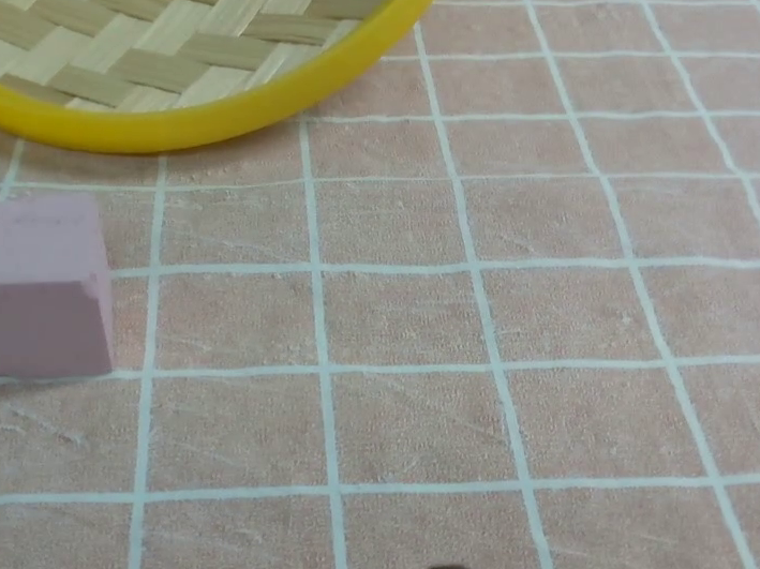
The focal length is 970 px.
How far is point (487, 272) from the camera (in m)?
0.292
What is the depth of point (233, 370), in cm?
26.6
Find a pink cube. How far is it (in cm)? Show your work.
Location: (32, 270)
Endpoints: (27, 198), (38, 378)
Apparent size = √((38 - 27)² + (378 - 198)²) = 180 px
True size ≈ 4.7 cm
Depth = focal length · true size / apparent size = 970 · 4.7 / 180 = 25.3 cm
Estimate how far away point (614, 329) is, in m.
0.278
